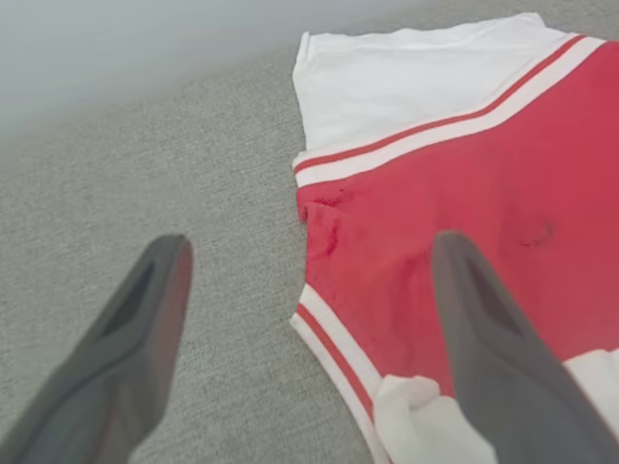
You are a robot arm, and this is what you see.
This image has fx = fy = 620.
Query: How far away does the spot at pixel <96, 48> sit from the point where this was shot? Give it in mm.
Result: around 482 millimetres
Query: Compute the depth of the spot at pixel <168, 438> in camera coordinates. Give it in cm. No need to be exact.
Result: around 22 centimetres
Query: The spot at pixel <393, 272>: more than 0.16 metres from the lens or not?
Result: yep
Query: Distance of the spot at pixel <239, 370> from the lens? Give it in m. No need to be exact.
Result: around 0.23 metres
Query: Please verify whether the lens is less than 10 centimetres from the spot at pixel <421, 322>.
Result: nope
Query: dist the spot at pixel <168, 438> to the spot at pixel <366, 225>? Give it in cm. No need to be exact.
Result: around 11 centimetres
